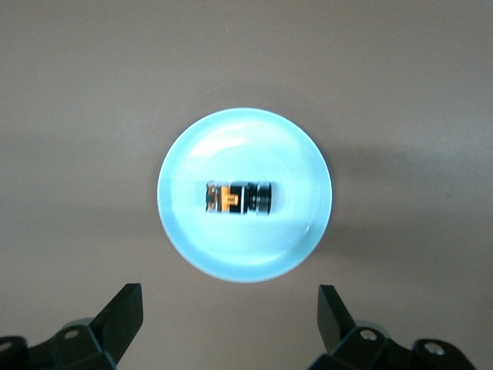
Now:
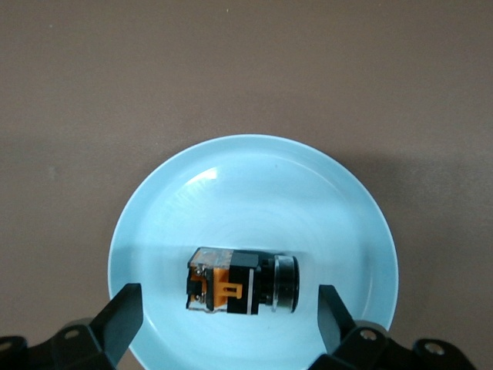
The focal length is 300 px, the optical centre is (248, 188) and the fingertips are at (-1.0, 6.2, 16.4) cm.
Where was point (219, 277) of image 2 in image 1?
[224, 192]
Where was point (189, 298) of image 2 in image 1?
[207, 205]
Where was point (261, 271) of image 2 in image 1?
[249, 189]
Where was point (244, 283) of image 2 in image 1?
[239, 195]
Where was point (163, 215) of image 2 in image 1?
[190, 161]
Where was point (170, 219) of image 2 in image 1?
[194, 163]
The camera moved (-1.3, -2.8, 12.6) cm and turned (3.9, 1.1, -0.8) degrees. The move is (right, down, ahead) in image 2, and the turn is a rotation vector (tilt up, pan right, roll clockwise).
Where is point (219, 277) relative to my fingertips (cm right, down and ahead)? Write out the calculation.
Match in image 1: (224, 192)
Lens distortion: small
With the camera's turn undone = (224, 192) rotated by (-3.9, -1.1, 0.8) degrees = (218, 212)
Shift in y = 212 − 277 = -65 px
Pixels from centre = 212 − 188 = 24 px
Depth = (focal length × move down − pixels from centre × move ahead) / shift = (300 × (-2.8) − 24 × 12.6) / (-65) = (-840 − 302.4) / (-65) = -1142.4 / (-65) = 17.6 cm
Right of the camera = (x − centre x) × depth / focal length = (219 − 248) × 17.6 / 300 = -1.7 cm
Down from the camera = (y − centre y) × depth / focal length = (277 − 188) × 17.6 / 300 = 5.2 cm
From the fingertips = (right, down, depth) − fingertips = (-1.7, 5.2, 17.6) − (-1.0, 6.2, 16.4) = (-0.7, -1.0, 1.2) cm
Between the fingers? maybe
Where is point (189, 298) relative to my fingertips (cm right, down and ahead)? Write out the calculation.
Match in image 1: (207, 205)
Lens distortion: small
With the camera's turn undone = (207, 205) rotated by (-3.9, -1.1, 0.8) degrees = (200, 225)
Shift in y = 225 − 298 = -73 px
Pixels from centre = 225 − 188 = 37 px
Depth = (focal length × move down − pixels from centre × move ahead) / shift = (300 × (-2.8) − 37 × 12.6) / (-73) = (-840 − 466.2) / (-73) = -1306.2 / (-73) = 17.9 cm
Right of the camera = (x − centre x) × depth / focal length = (189 − 248) × 17.9 / 300 = -3.5 cm
Down from the camera = (y − centre y) × depth / focal length = (298 − 188) × 17.9 / 300 = 6.6 cm
From the fingertips = (right, down, depth) − fingertips = (-3.5, 6.6, 17.9) − (-1.0, 6.2, 16.4) = (-2.5, 0.4, 1.5) cm
Between the fingers? maybe
